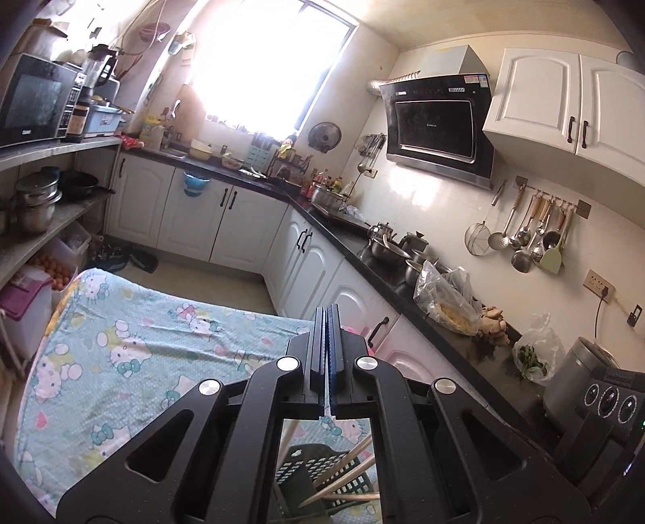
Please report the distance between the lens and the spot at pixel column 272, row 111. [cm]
190.1
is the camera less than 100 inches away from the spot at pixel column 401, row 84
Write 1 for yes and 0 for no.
1
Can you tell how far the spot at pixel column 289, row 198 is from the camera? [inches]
65.2
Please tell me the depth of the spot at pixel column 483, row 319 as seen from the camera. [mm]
676
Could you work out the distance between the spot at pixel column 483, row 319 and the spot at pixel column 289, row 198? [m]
1.375
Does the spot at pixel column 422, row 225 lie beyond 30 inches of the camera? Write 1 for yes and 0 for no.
1
